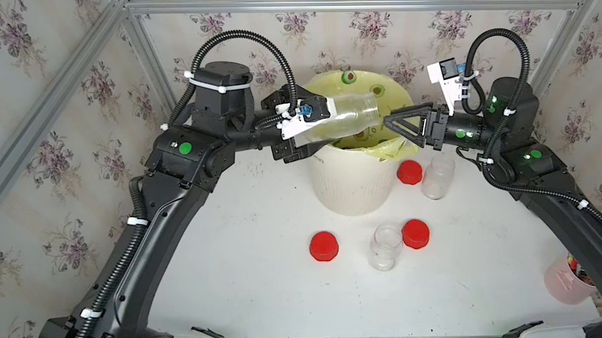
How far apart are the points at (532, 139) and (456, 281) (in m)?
0.441
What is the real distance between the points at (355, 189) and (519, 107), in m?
0.440
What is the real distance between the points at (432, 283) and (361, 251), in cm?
18.2
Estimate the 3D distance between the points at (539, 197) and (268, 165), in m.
0.757
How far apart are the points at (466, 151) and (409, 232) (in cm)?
37.2
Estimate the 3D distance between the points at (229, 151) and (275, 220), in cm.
53.3
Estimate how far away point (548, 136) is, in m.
1.177
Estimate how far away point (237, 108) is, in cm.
48.7
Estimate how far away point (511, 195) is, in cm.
56.1
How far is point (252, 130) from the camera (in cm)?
53.1
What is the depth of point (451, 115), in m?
0.601
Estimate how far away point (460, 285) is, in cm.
86.9
